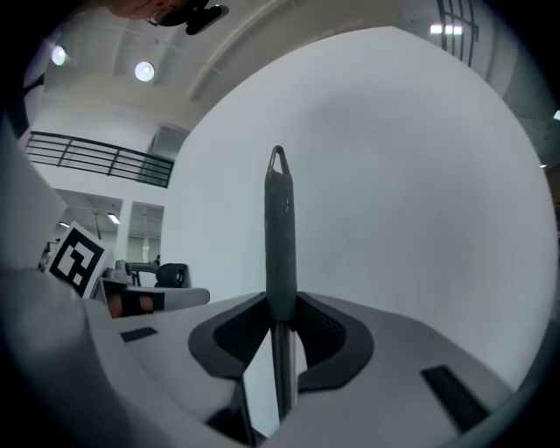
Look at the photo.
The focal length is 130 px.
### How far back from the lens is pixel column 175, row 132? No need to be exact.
roughly 311cm

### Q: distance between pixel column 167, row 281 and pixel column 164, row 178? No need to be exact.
roughly 355cm

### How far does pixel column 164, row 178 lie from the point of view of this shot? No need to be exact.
roughly 268cm

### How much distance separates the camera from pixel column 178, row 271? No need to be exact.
roughly 71cm

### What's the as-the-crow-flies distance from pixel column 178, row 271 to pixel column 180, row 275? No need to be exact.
roughly 3cm

